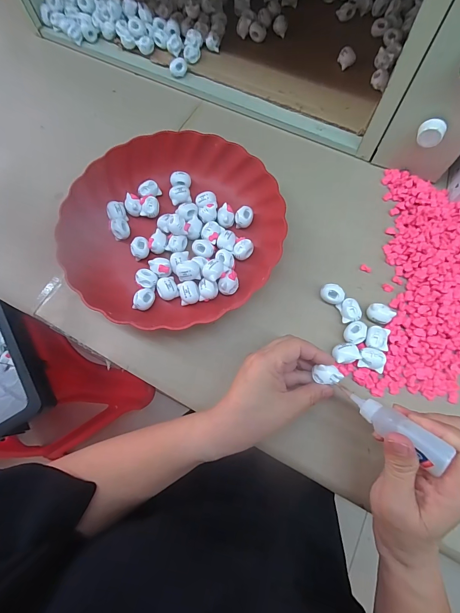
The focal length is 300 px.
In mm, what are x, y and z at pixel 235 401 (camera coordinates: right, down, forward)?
(5, 82, 257)

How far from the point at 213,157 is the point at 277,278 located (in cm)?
17.7

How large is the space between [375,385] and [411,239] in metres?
0.176

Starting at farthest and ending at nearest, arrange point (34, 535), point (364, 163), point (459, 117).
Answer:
point (364, 163), point (459, 117), point (34, 535)

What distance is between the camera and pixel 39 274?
1.575 feet

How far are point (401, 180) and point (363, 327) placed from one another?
0.212 metres

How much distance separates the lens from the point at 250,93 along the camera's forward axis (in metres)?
0.435

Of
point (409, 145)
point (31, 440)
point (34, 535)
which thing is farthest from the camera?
point (31, 440)

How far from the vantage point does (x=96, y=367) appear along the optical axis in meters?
0.690

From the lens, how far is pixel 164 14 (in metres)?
0.465

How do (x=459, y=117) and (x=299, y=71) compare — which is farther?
(x=299, y=71)

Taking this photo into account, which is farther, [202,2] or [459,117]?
[202,2]

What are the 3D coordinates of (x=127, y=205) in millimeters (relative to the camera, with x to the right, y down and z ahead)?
(-128, -125, 373)

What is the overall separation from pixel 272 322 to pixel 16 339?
46.3 centimetres

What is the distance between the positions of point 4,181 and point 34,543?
500 millimetres

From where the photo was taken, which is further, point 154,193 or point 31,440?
point 31,440

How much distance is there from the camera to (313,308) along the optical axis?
0.344m

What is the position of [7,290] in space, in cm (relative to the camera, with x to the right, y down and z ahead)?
(-30.3, -2.2, 40.8)

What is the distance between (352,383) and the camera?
1.025 feet

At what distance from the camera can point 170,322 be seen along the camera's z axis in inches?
13.37

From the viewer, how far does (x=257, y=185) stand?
14.13 inches

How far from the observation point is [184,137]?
1.216 ft

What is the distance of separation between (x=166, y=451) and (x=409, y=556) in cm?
20.0
